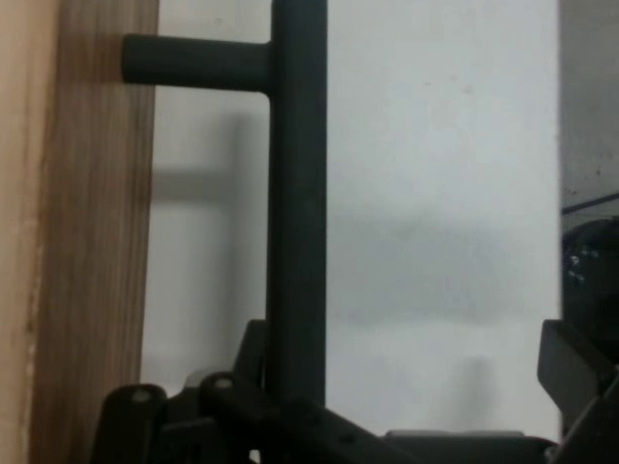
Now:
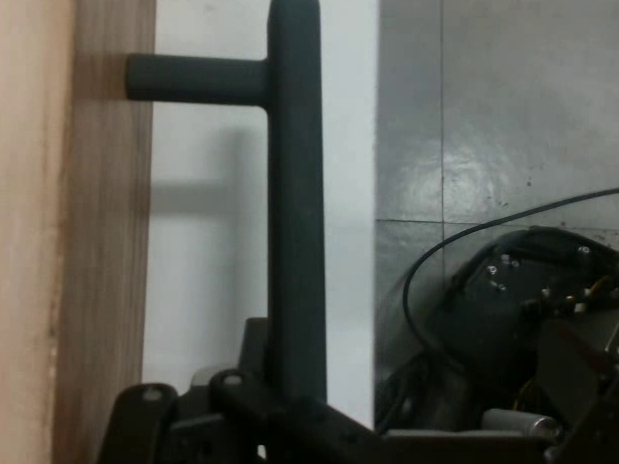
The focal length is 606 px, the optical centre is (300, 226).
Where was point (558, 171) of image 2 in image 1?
out of view
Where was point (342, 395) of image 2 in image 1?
[529, 391]
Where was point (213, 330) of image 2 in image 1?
[398, 323]
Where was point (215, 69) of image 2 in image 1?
moved
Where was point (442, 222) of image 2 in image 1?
hidden
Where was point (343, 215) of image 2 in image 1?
[528, 207]
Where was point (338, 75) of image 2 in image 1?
[520, 61]
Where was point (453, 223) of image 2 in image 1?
hidden
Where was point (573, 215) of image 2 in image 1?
out of view
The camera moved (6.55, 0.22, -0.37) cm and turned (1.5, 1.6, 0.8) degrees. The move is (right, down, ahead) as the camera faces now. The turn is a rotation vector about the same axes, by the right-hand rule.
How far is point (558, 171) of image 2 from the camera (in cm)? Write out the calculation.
In image 1: out of view, so can't triangulate
Estimated depth: about 89.8 cm
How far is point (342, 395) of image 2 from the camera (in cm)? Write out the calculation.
In image 1: (529, 391)
Lens distortion: small
Without the rotation = (529, 391) rotated by (-1.5, -1.6, -0.8) degrees = (514, 403)
Shift in x = 514 - 342 = 172 px
Pixels from centre = 514 - 300 = 214 px
Depth = (focal length * move right - pixels from centre * move ahead) / shift = (606 * 6.55 - 214 * (-0.37)) / 172 = (3969.3 - (-79.18)) / 172 = 4048.48 / 172 = 23.5 cm
